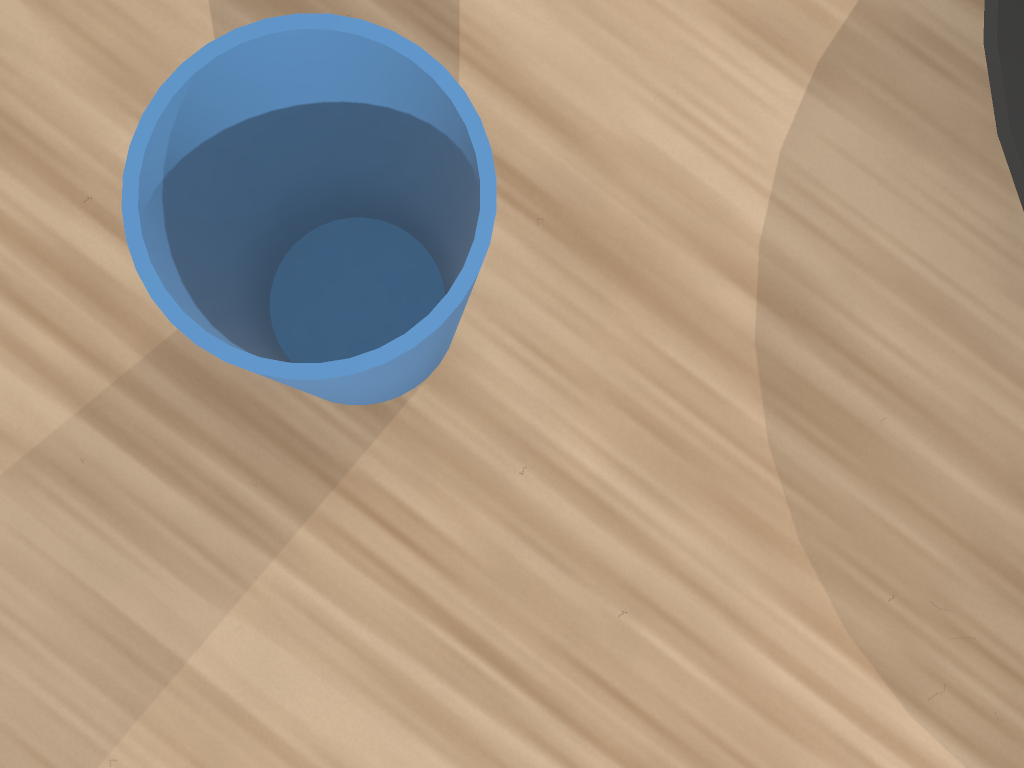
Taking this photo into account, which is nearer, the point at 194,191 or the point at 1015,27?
the point at 194,191

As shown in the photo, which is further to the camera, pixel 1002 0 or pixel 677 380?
pixel 677 380

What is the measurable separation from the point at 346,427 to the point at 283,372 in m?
0.115

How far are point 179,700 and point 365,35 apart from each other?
0.576ft

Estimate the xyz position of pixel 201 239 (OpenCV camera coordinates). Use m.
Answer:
(-0.063, -0.030, 0.404)

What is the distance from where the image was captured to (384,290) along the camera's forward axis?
1.537ft

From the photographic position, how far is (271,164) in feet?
1.381

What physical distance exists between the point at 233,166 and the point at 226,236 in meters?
0.021

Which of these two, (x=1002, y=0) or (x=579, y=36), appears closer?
(x=1002, y=0)

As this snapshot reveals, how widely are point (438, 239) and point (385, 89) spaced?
0.069 meters

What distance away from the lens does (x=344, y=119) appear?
0.407m

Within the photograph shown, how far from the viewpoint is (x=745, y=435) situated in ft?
1.534

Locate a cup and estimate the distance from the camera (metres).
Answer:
[312,204], 0.455 metres

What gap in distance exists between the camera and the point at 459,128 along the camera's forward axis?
1.202 feet

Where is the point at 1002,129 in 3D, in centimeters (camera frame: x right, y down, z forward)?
(10.7, -5.6, 43.2)

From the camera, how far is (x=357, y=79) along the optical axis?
0.384 m

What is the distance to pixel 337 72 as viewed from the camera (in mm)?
383

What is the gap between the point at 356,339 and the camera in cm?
46.7
